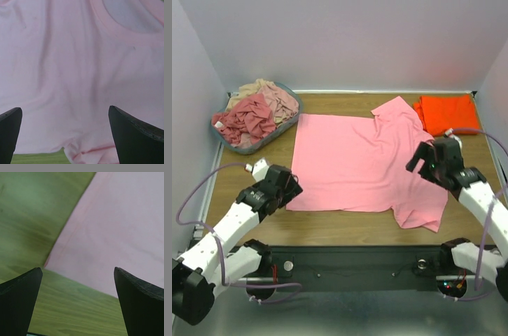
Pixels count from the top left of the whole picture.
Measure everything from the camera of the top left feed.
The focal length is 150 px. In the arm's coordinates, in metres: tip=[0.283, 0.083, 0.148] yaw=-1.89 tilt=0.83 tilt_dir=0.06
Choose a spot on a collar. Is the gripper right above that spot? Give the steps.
Collar: at (131, 28)
Spot straight below the gripper: (93, 94)
Error right in the picture ~ 0.056 m
Error up in the picture ~ 0.101 m
Picture right, in the arm's axes = (cos(yaw), sin(yaw)) = (cos(-1.89), sin(-1.89)) = (-0.314, -0.949)
Picture up, in the arm's axes = (-sin(yaw), cos(yaw)) = (0.949, -0.314)
Move = error right * picture right + error up * picture up = 0.056 * (-0.314, -0.949) + 0.101 * (0.949, -0.314) = (0.078, -0.085) m
New position = tip + move = (0.283, 0.083) + (0.078, -0.085) = (0.361, -0.002) m
Length of the move = sqrt(0.078**2 + (-0.085)**2) = 0.115 m
Lined up (within 0.02 m)? 0.115 >= 0.02, so no
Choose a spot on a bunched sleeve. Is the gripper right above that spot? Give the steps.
Bunched sleeve: at (96, 159)
Spot straight below the gripper: (93, 94)
Error right in the picture ~ 0.005 m
Error up in the picture ~ -0.120 m
Picture right, in the arm's axes = (cos(yaw), sin(yaw)) = (cos(-1.89), sin(-1.89)) = (-0.314, -0.949)
Picture up, in the arm's axes = (-sin(yaw), cos(yaw)) = (0.949, -0.314)
Move = error right * picture right + error up * picture up = 0.005 * (-0.314, -0.949) + (-0.120) * (0.949, -0.314) = (-0.115, 0.033) m
New position = tip + move = (0.283, 0.083) + (-0.115, 0.033) = (0.168, 0.116) m
Length of the move = sqrt((-0.115)**2 + 0.033**2) = 0.120 m
Lined up (within 0.02 m)? 0.120 >= 0.02, so no
